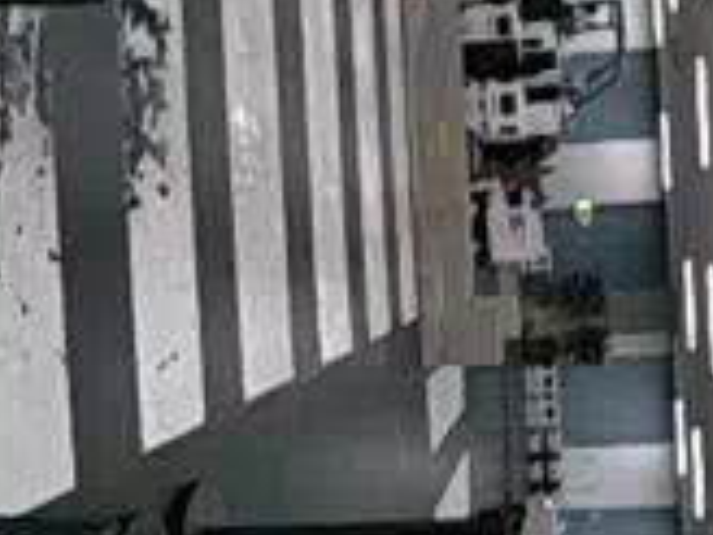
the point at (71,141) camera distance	2219 mm
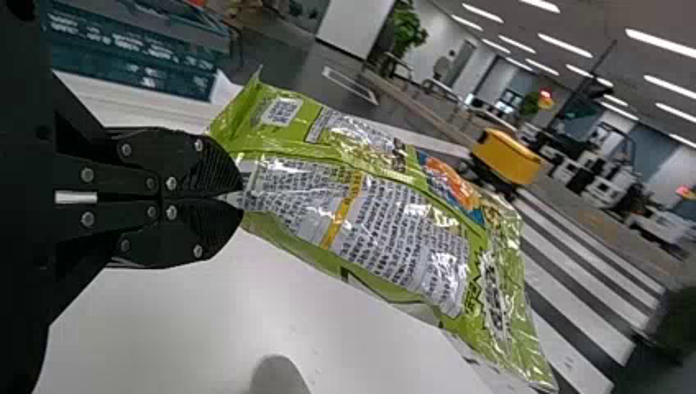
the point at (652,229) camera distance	7083 mm
